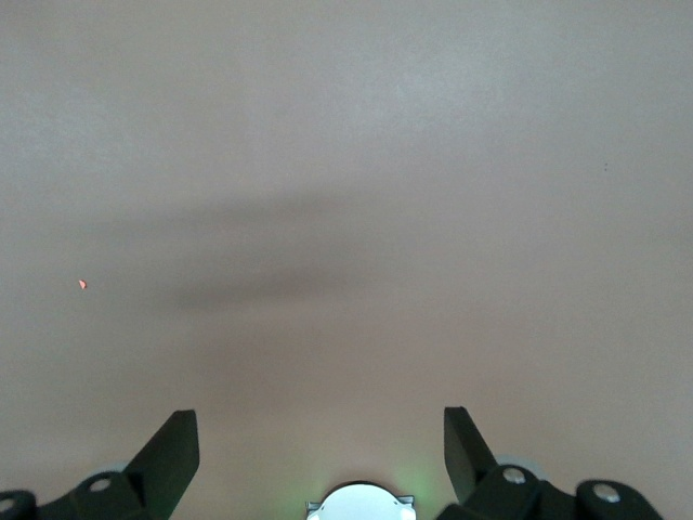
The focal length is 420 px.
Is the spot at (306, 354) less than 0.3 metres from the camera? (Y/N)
N
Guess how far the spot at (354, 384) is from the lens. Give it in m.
Its depth is about 0.66 metres.
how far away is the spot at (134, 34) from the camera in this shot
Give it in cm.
Depth: 51 centimetres.
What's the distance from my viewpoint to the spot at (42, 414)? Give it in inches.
About 27 inches from the camera.
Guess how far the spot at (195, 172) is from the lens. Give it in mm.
I'd say 567 millimetres.
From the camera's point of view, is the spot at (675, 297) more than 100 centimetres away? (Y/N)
N
